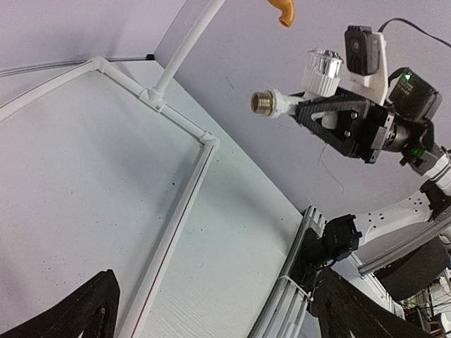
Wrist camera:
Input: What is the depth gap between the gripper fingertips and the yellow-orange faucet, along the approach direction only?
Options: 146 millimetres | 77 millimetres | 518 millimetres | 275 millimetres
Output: 275 millimetres
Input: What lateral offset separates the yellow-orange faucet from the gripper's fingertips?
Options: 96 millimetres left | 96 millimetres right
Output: 96 millimetres right
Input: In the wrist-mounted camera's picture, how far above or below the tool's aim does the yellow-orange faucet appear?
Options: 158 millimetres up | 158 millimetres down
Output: 158 millimetres up
